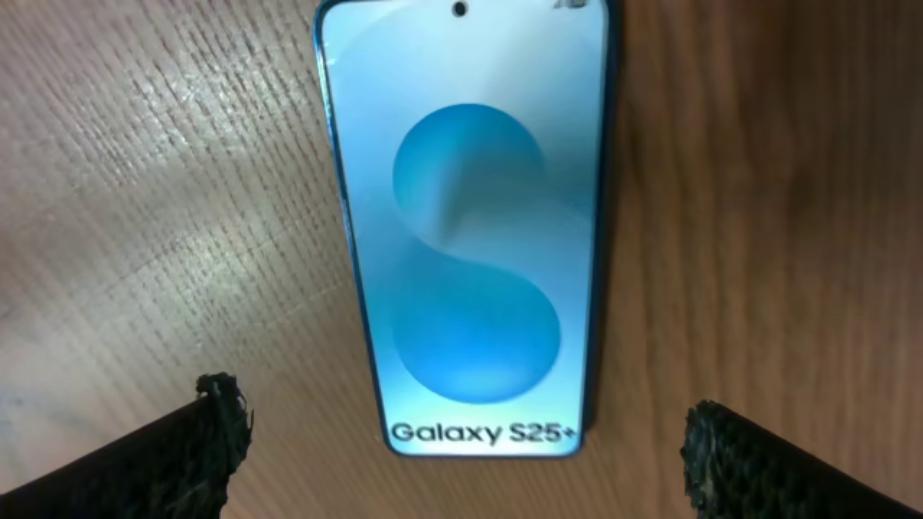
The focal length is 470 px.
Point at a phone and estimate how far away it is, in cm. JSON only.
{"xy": [466, 81], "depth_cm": 12.2}
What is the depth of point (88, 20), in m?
0.126
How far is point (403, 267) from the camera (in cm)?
14.6
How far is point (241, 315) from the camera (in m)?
0.166
